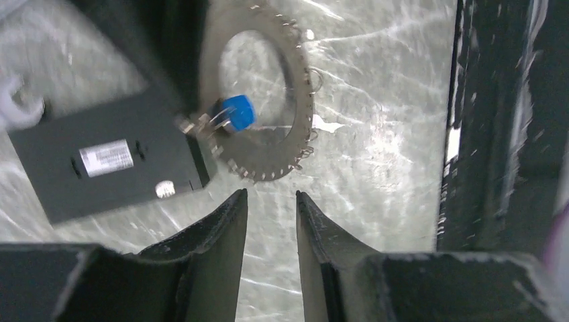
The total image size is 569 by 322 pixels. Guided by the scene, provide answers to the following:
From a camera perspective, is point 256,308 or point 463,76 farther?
point 256,308

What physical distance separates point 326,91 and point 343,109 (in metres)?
0.02

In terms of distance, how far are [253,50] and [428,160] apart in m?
0.20

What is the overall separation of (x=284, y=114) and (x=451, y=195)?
19.1 cm

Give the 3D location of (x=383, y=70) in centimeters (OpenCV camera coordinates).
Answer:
(9.4, -8.8, 27.2)

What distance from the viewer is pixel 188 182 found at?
0.27 meters

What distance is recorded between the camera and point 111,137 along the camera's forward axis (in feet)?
0.86

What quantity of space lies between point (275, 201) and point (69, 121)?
205mm

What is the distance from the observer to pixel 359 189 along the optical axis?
0.30 meters

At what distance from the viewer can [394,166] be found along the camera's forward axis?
0.29 metres

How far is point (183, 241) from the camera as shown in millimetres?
82

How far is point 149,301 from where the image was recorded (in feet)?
0.16

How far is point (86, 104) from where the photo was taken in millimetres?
280

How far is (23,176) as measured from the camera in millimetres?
296

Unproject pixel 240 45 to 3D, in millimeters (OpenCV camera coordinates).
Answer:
(-40, -109, 268)

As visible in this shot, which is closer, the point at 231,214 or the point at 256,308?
the point at 231,214

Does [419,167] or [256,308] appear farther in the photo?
[256,308]
